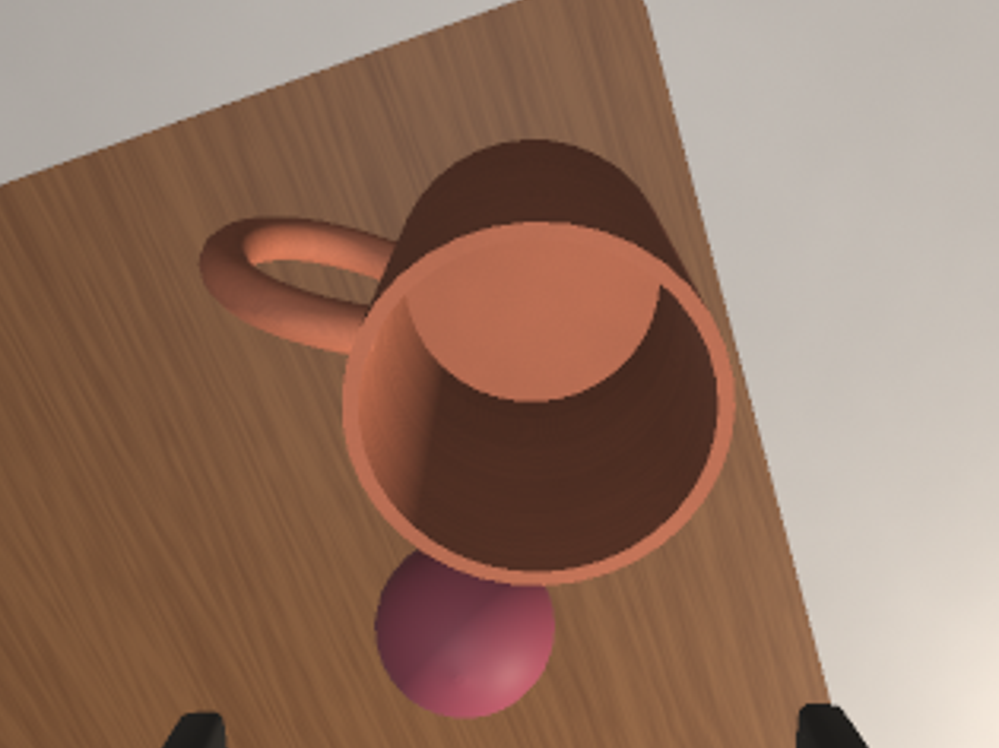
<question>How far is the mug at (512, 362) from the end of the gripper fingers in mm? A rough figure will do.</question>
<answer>172</answer>
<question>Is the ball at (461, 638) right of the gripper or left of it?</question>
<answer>left</answer>
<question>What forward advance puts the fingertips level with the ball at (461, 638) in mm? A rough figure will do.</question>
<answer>130</answer>
